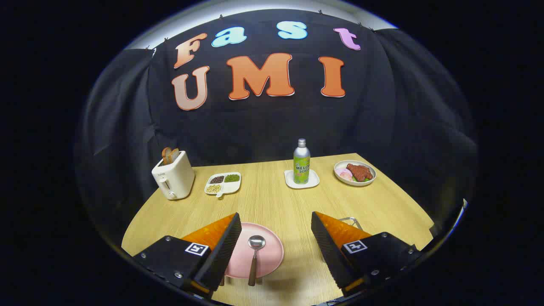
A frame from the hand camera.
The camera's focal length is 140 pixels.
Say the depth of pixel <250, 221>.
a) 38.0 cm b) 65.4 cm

a

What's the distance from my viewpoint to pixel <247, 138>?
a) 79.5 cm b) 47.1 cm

a

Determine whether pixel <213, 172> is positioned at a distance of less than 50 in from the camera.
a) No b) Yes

b

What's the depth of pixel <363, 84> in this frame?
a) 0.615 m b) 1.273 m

a

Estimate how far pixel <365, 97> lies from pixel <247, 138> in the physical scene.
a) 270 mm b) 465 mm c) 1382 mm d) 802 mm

d

